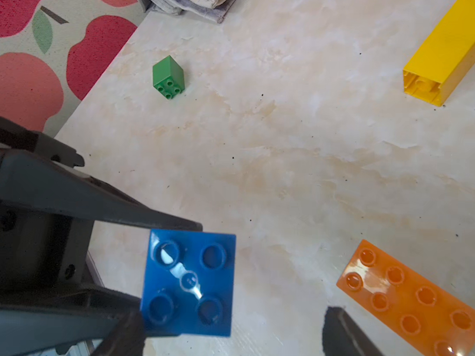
The span of the orange brick from edge to edge is 3.2 cm.
